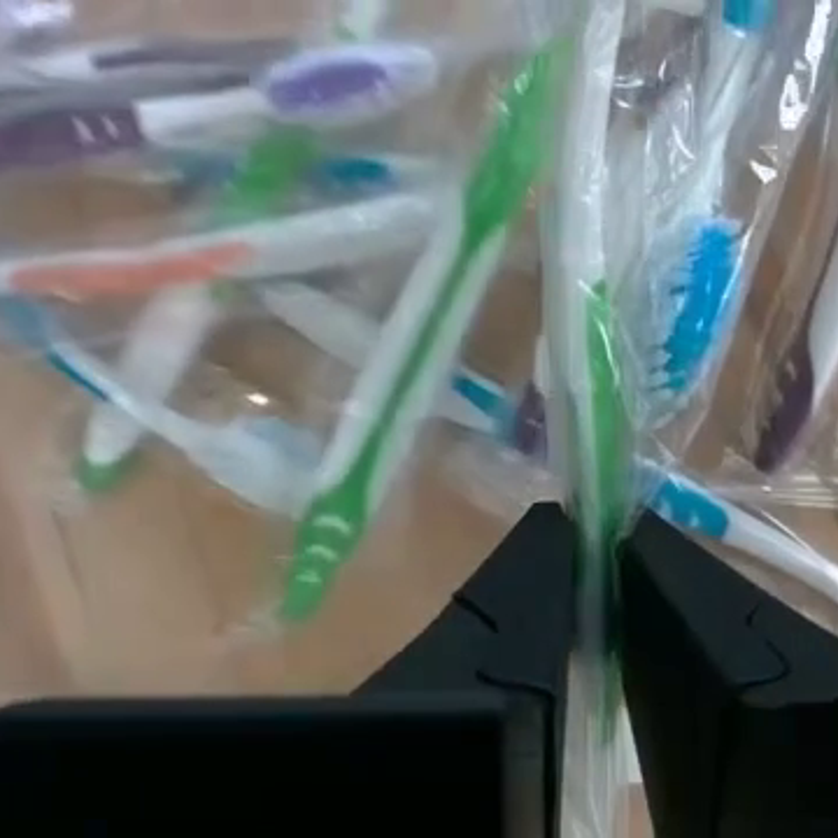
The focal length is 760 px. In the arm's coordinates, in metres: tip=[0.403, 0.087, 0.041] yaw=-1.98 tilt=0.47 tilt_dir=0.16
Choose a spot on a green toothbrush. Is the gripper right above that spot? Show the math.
Green toothbrush: pixel (585, 350)
Where the gripper would land: (643, 513)
Gap right in the image ≈ -0.006 m
Gap up in the image ≈ 0.030 m
Image right, in the arm's axes = (cos(yaw), sin(yaw)) = (cos(-1.98), sin(-1.98)) = (-0.398, -0.917)
Image up, in the arm's axes = (-sin(yaw), cos(yaw)) = (0.917, -0.398)
Move = gap right · image right + gap up · image up = -0.006 · (-0.398, -0.917) + 0.030 · (0.917, -0.398) = (0.030, -0.006) m
Goal = tip + move = (0.403, 0.087) + (0.030, -0.006) = (0.433, 0.081) m
Distance to move = √(0.030² + (-0.006)²) = 0.031 m
Lined up (within 0.02 m)? 0.031 ≥ 0.02, so no
